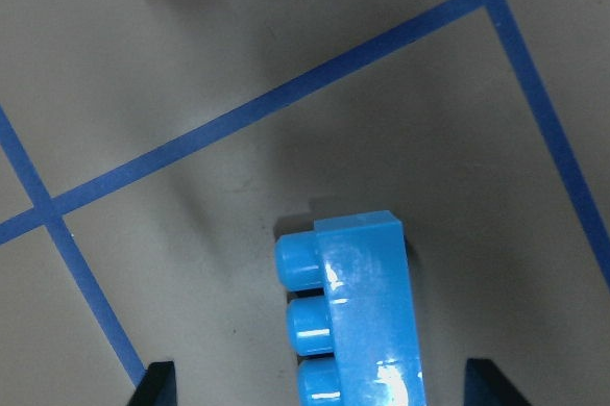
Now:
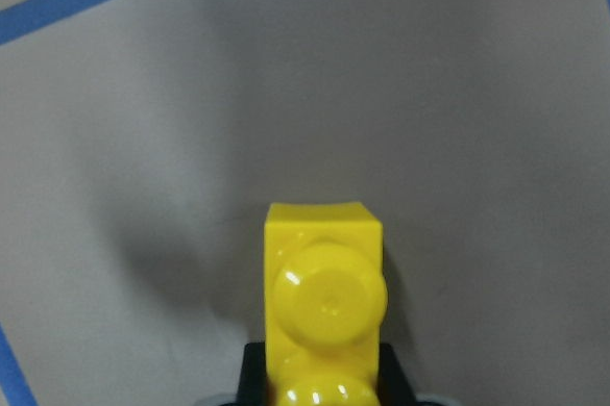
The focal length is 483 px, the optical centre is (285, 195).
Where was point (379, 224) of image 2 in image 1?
moved
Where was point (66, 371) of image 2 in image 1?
out of view
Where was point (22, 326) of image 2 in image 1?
out of view
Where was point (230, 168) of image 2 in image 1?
out of view
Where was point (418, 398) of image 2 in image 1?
on the gripper
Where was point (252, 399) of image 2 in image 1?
on the gripper
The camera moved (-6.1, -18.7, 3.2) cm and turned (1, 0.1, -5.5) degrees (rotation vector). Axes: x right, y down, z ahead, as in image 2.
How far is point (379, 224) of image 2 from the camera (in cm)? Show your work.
Same point in image 1: it moved, so can't triangulate
Depth ≈ 12.6 cm
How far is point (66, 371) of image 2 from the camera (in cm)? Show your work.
Same point in image 1: out of view, so can't triangulate
Depth ≈ 17.5 cm
